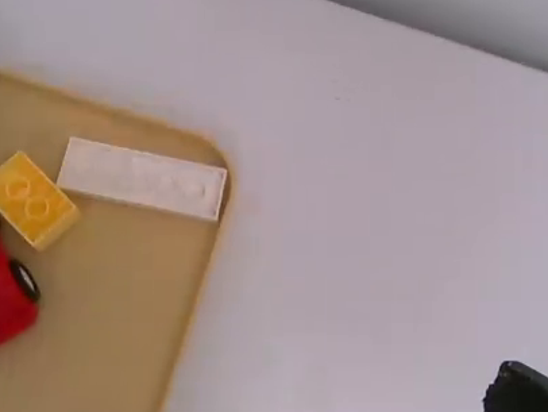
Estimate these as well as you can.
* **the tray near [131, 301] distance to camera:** 30 centimetres
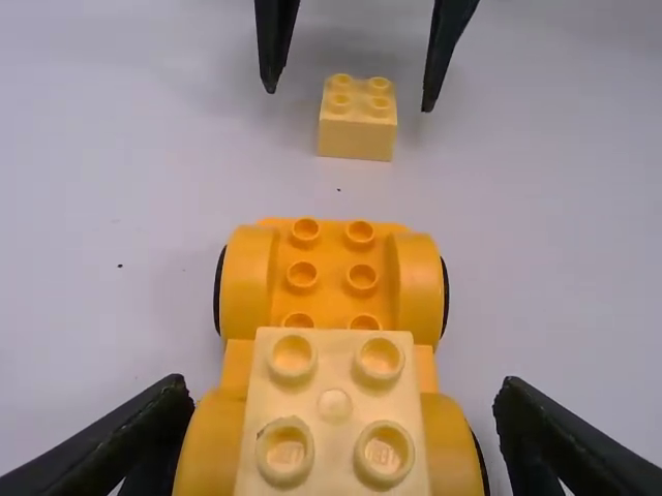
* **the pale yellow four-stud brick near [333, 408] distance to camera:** 7 centimetres
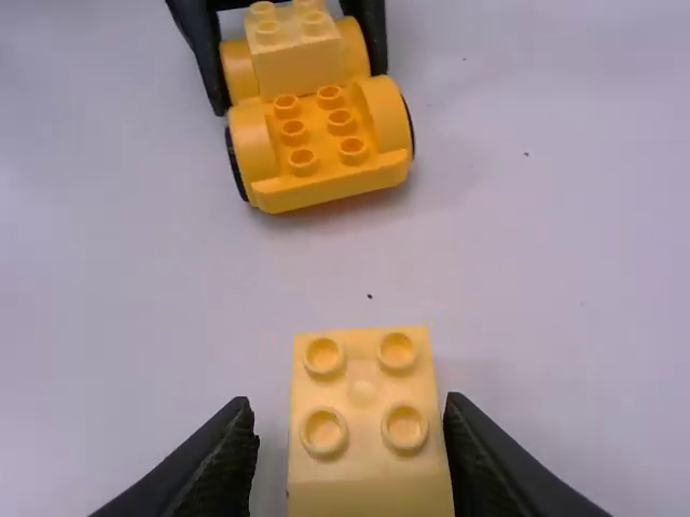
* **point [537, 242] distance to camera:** 14 centimetres
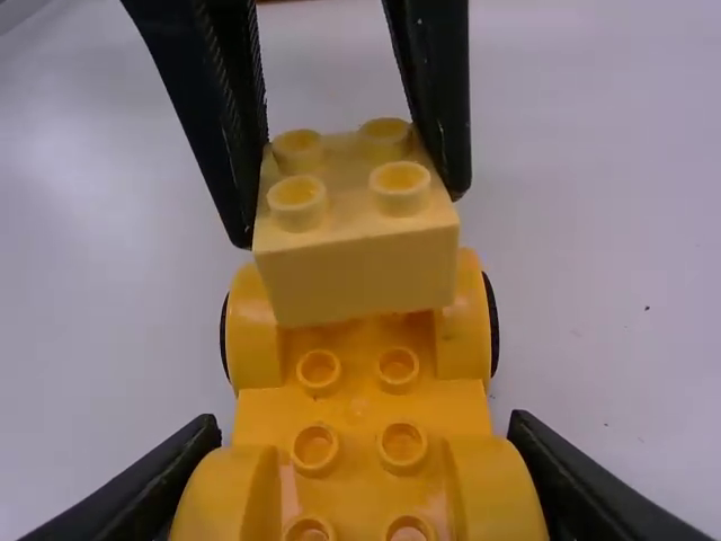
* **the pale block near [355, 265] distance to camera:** 8 centimetres
